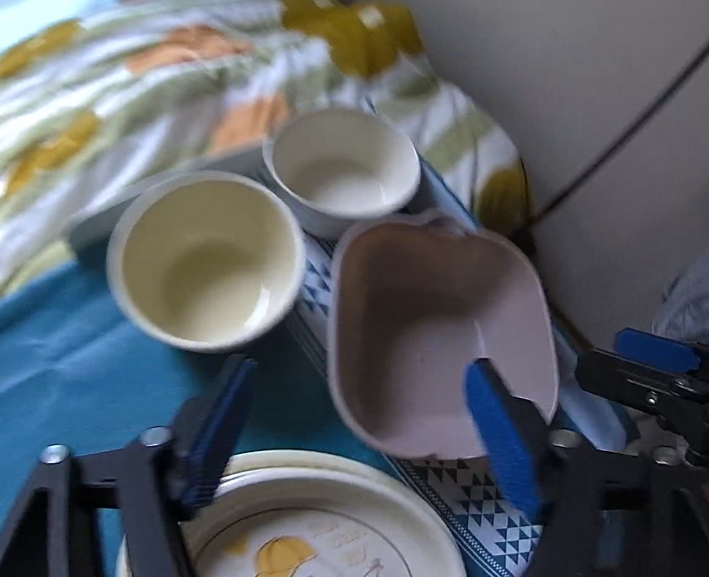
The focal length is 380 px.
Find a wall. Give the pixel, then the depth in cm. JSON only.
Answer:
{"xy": [577, 25], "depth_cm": 55.6}

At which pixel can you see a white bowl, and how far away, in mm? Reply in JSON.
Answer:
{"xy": [341, 170], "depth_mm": 315}

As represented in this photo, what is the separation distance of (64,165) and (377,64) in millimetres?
605

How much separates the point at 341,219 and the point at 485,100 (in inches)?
32.55

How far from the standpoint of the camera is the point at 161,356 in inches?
9.06

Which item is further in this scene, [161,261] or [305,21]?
[305,21]

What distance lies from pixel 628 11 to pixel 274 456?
2.973 ft

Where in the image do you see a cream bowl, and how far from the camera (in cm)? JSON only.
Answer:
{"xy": [206, 265], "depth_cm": 24.9}

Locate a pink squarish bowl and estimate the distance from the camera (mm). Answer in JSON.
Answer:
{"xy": [436, 320], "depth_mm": 288}

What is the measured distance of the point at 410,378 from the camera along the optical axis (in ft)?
0.867

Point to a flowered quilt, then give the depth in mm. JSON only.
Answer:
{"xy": [74, 68], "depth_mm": 532}

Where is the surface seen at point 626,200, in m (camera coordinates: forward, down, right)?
(0.683, -0.190, 0.619)

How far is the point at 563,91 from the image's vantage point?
0.677 meters

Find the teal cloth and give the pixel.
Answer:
(24,376)

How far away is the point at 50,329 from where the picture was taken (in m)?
0.209

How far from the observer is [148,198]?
0.695 ft

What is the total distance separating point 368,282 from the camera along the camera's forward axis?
0.256 meters

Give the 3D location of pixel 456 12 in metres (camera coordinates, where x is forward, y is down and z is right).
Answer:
(0.763, -0.709, 0.262)

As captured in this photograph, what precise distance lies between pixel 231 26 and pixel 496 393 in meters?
0.935

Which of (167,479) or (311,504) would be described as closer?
(167,479)

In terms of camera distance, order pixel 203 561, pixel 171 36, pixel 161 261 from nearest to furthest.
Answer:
pixel 203 561
pixel 161 261
pixel 171 36

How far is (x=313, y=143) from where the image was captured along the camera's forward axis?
0.958 ft

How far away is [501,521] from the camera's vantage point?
0.230m
